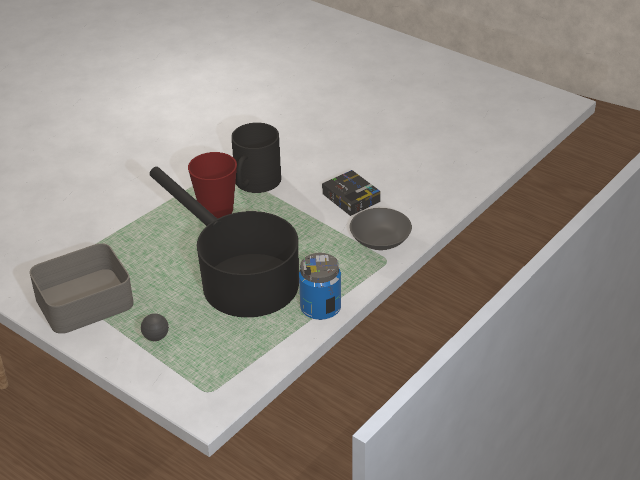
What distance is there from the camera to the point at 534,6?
4106mm

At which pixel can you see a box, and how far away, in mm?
[351,192], 2155 mm

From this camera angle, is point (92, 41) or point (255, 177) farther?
point (92, 41)

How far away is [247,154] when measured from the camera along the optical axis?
2151 millimetres

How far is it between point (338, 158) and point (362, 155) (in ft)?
0.158

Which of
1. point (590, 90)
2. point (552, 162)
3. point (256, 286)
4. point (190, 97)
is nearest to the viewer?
point (256, 286)

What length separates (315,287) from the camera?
187.3 cm

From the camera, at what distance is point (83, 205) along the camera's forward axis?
2186mm

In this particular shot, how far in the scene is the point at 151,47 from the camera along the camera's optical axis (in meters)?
2.649

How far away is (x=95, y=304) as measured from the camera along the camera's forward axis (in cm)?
191.0

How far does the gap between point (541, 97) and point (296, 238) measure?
2.533 feet

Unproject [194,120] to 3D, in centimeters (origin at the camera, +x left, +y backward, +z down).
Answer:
(26.0, -240.7, -24.7)

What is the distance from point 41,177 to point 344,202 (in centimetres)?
60.1

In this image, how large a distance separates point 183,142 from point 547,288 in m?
0.905

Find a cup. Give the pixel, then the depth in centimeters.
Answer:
(214,181), 207.2 centimeters

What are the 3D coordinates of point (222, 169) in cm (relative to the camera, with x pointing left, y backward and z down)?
(18.0, -215.0, -13.0)

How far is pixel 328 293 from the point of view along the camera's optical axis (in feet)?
6.181

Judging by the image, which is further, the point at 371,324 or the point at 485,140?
the point at 371,324

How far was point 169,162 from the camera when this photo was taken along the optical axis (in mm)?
2290
